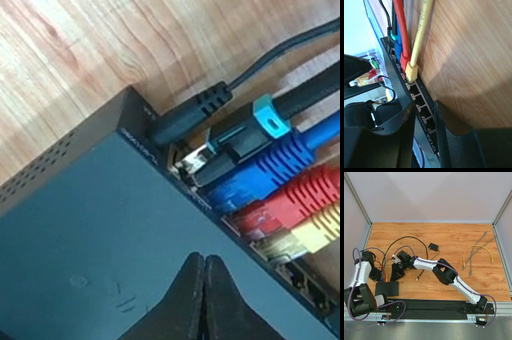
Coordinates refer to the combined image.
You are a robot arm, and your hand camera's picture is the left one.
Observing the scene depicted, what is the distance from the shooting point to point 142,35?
163 mm

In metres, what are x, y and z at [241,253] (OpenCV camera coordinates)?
(0.023, 0.027, 0.179)

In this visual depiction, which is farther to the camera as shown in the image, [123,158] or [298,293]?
[298,293]

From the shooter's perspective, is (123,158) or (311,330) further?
(311,330)

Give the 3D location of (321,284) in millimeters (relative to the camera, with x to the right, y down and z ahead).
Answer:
(59, 44, 213)

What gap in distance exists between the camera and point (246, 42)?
6.34 inches

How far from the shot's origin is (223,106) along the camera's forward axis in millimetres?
175

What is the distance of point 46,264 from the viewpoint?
19.1cm

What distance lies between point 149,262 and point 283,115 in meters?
0.066

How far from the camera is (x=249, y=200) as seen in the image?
174 mm

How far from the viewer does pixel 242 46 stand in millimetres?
162

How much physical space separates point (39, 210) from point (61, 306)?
1.79 inches

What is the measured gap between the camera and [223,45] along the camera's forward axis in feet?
0.533

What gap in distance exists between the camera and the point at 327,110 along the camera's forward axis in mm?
171

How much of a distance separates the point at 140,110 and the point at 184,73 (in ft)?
0.056
